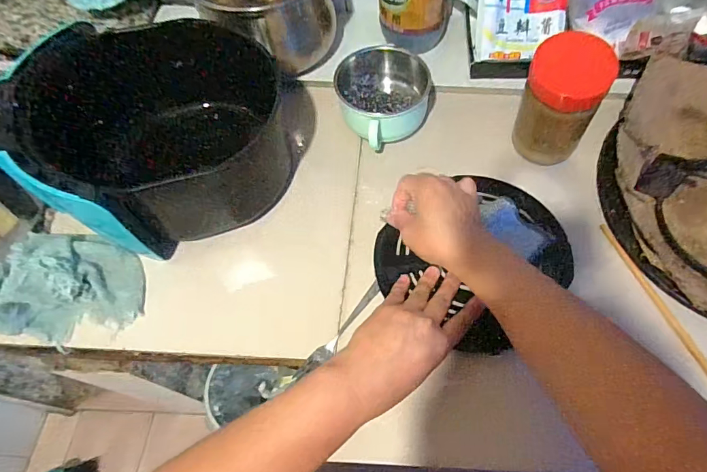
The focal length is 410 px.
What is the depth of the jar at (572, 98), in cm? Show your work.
Edges: (594, 34), (522, 158)
Actual size ≈ 15.5 cm
Size in pixels = √((594 - 522)² + (158 - 34)²) = 143 px
Distance from the camera = focal length · actual size / size in pixels = 410 · 15.5 / 143 = 44.4 cm
